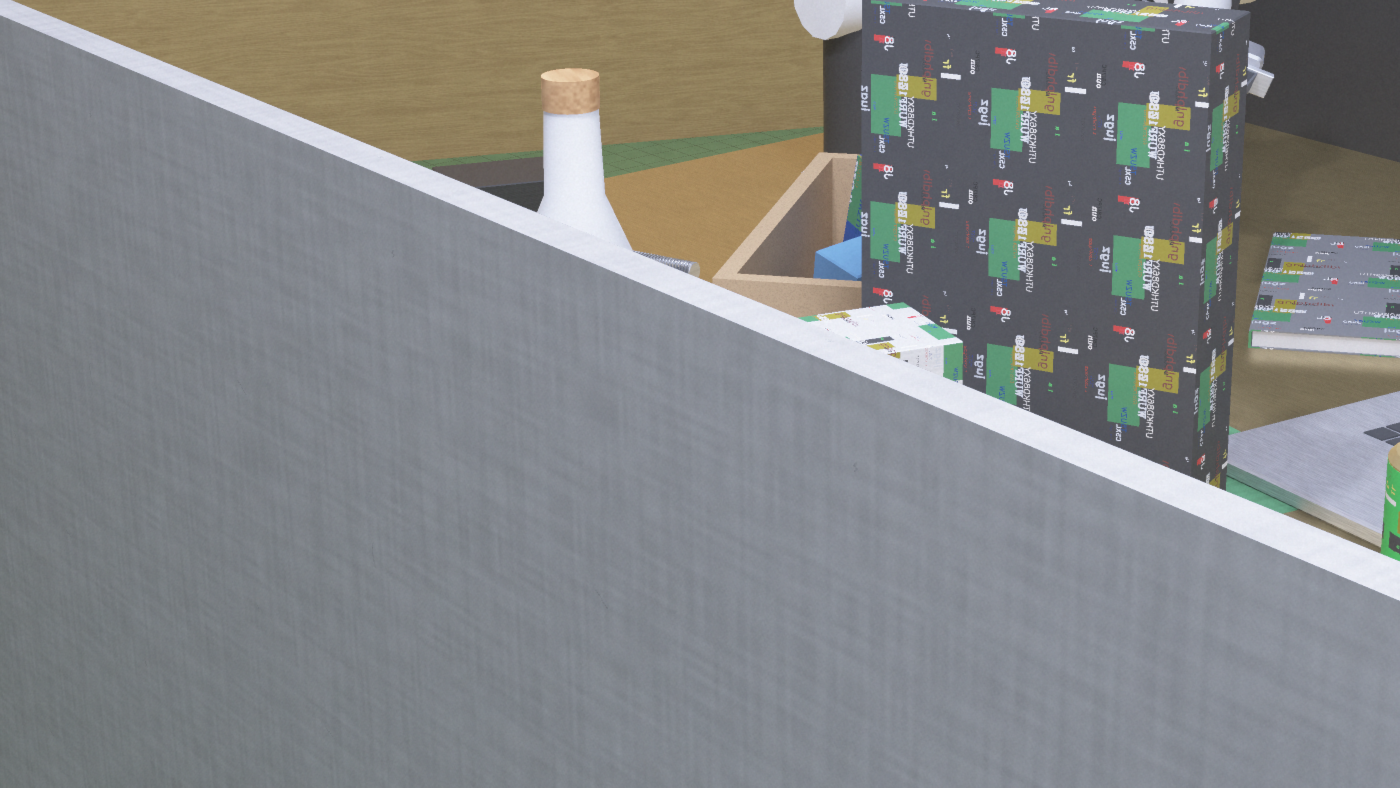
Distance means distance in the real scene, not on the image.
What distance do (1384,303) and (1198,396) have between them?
0.521 meters

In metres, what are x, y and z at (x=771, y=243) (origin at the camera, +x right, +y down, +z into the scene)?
(0.046, -0.097, 1.740)

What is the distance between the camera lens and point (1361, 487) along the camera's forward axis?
159.4 centimetres

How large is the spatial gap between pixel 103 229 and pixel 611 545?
473 millimetres

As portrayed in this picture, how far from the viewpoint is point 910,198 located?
148.9cm

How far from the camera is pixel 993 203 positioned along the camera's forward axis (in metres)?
1.463

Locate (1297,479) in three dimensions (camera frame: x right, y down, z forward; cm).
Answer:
(35.7, 5.1, 160.8)

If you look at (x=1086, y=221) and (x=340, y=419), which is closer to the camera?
(x=340, y=419)

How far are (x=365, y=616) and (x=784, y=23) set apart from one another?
13.314ft

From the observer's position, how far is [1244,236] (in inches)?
83.26

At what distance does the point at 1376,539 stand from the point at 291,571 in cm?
63.0

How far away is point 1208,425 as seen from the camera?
1.465m

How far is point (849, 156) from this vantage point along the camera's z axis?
6.253 feet

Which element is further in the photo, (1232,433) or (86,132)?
(1232,433)

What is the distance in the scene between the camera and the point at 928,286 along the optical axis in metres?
1.500

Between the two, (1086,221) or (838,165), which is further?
(838,165)

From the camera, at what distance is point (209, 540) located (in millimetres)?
1378

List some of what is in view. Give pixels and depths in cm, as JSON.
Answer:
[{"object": "box", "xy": [1065, 205], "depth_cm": 144.1}]
